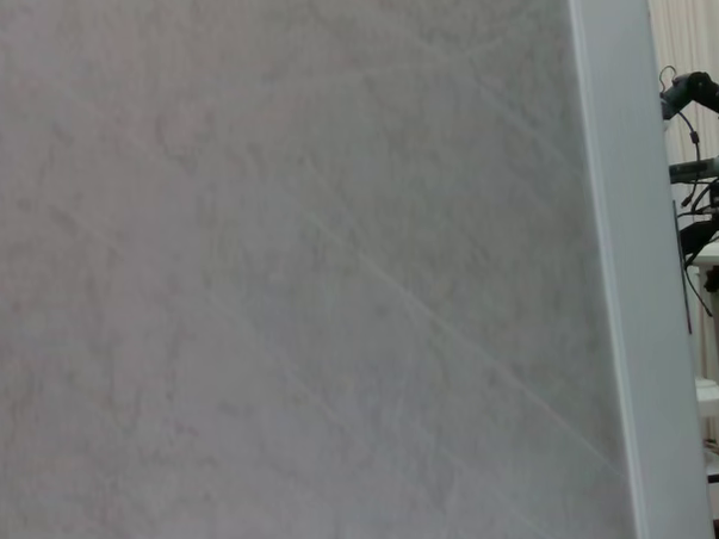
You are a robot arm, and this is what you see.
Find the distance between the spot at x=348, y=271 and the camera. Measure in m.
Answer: From the lens, the spot at x=348, y=271 is about 0.534 meters away.
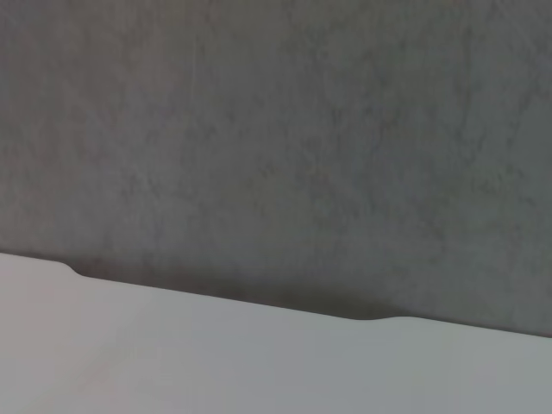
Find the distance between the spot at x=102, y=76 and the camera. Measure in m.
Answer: From the lens, the spot at x=102, y=76 is about 0.540 meters away.
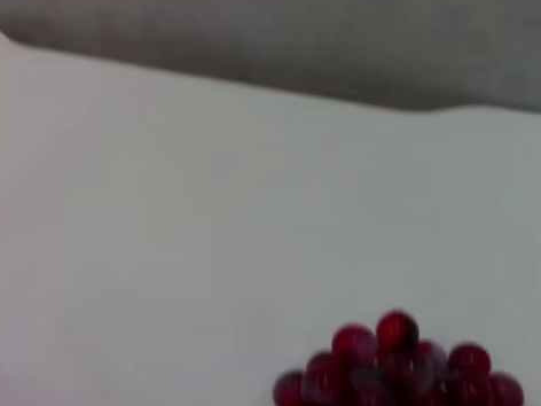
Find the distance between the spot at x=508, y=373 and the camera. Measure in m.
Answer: From the lens, the spot at x=508, y=373 is about 0.313 meters away.
